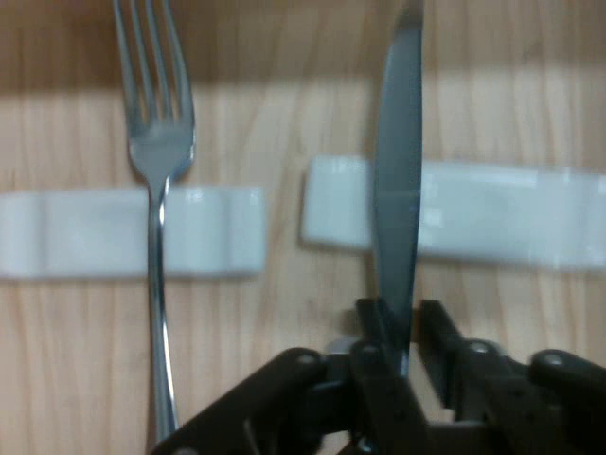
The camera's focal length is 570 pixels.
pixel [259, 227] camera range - 22.8 centimeters.
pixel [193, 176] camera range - 23.9 centimeters.
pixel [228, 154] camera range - 23.8 centimeters.
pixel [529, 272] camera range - 22.3 centimeters.
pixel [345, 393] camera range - 13.6 centimeters.
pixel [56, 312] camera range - 24.3 centimeters.
